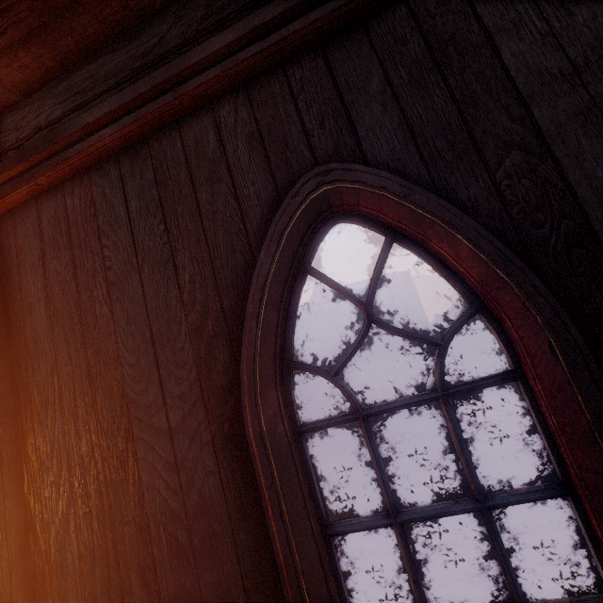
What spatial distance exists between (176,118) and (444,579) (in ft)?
19.2

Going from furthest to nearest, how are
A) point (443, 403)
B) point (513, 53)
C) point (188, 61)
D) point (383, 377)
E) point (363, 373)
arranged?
point (383, 377), point (363, 373), point (188, 61), point (513, 53), point (443, 403)

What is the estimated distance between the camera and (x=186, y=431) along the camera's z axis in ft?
4.40

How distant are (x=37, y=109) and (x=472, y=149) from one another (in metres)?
2.35

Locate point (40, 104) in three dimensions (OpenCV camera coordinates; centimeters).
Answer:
(-152, -115, 176)

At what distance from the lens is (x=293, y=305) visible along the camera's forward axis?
1.29 m

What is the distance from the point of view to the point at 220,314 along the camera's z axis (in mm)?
1370

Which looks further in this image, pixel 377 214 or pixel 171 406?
pixel 171 406

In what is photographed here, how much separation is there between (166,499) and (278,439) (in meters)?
0.63

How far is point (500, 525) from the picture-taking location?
482 cm

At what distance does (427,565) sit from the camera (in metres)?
4.23

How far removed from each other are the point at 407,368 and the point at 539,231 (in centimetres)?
846

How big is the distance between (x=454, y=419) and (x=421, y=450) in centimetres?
889

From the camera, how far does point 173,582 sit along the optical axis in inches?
49.9

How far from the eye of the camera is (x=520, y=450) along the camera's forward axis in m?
6.74

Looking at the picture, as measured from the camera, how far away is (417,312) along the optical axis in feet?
128

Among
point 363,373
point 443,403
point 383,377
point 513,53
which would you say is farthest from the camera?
point 383,377

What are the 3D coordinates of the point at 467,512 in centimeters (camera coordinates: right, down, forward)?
(57, 72, 103)

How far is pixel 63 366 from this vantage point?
61.8 inches

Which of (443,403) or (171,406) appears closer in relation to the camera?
(443,403)

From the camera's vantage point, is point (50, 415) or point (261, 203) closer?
point (261, 203)

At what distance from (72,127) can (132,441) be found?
1.69m

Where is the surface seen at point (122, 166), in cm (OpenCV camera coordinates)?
(-98, -74, 164)
